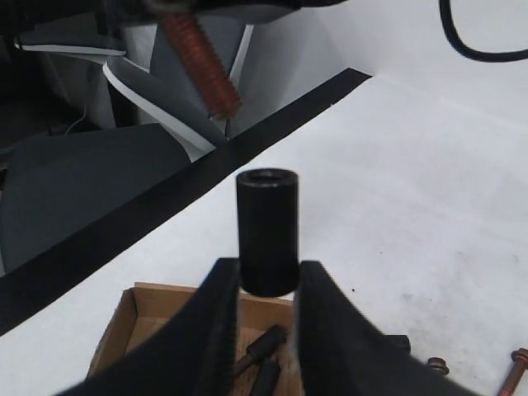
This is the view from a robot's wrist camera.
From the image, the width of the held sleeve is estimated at 1.7 centimeters.
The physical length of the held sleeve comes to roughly 3.7 centimeters.
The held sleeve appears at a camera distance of 11.1 centimeters.
